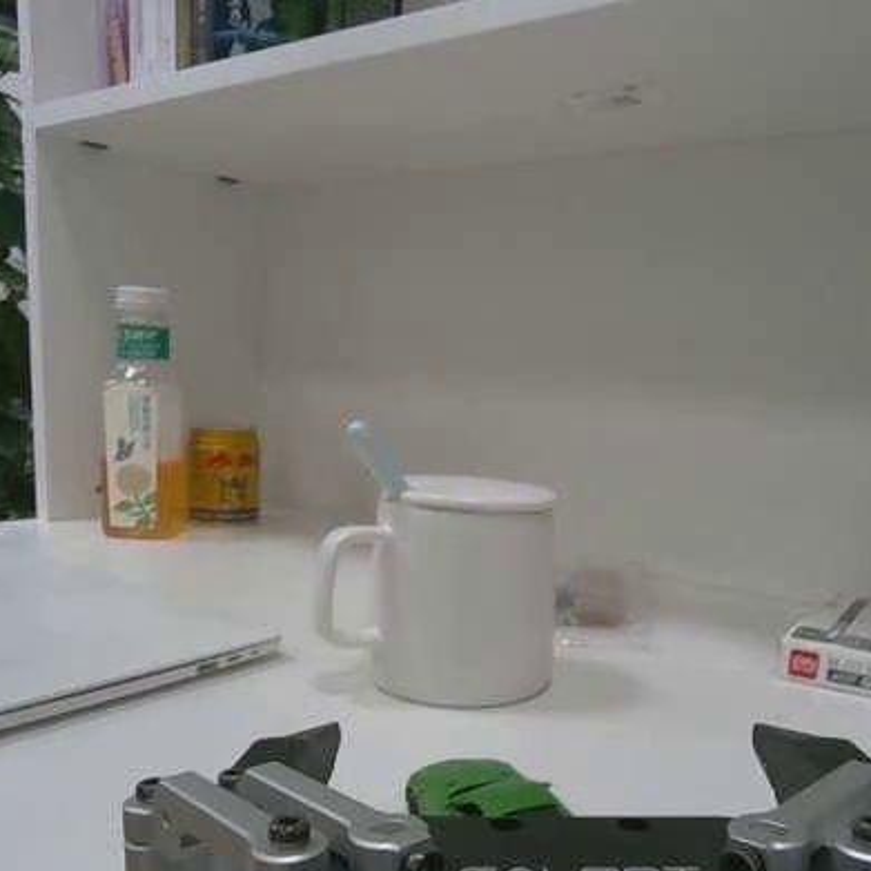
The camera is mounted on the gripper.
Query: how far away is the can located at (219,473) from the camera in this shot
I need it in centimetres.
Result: 76.8 centimetres.
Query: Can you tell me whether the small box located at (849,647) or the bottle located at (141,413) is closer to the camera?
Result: The small box.
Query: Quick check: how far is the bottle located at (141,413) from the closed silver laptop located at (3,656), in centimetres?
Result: 34.1 centimetres.
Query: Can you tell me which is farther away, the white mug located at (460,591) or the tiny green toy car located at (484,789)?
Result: The white mug.
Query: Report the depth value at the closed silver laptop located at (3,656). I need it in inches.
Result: 15.6 inches.
